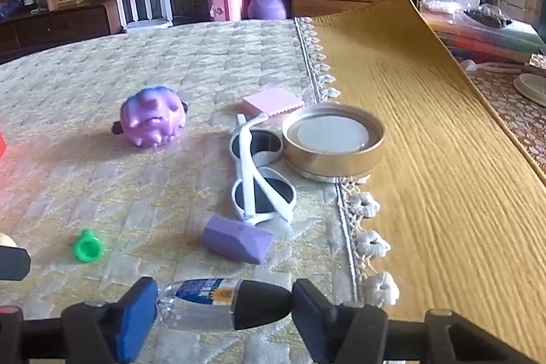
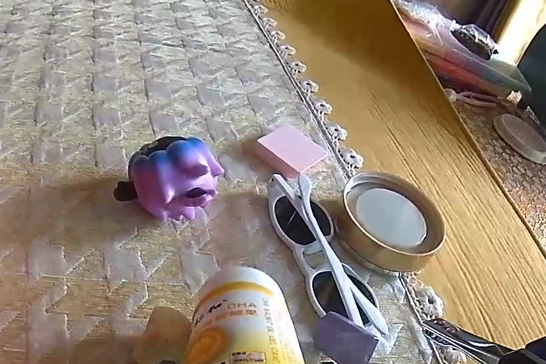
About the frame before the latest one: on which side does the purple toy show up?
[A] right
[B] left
B
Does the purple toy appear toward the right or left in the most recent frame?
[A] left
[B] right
A
